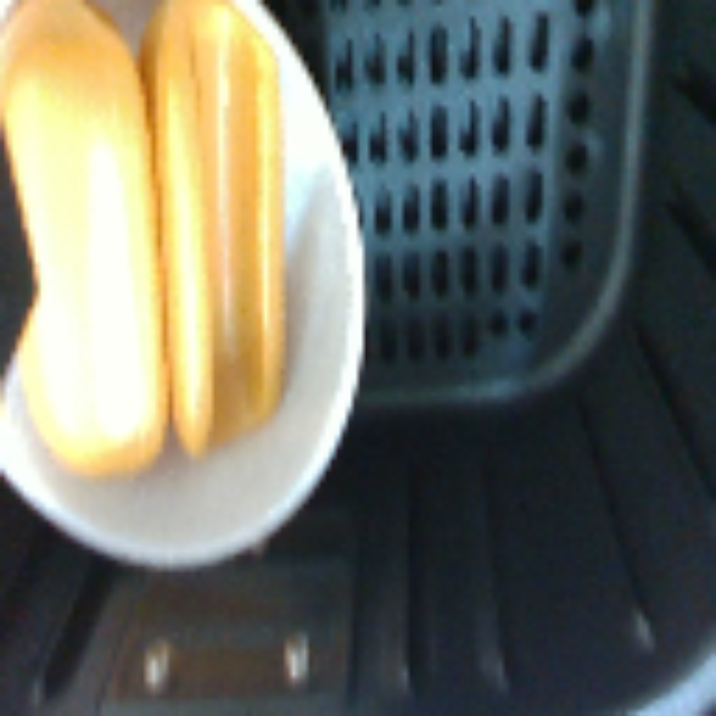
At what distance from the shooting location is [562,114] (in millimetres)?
206

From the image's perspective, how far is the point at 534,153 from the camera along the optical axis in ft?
0.685

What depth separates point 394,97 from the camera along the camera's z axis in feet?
0.686

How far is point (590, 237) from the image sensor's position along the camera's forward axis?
0.211 metres

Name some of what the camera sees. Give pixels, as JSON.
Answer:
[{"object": "slotted black basket", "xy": [489, 198]}, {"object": "bowl", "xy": [265, 461]}]
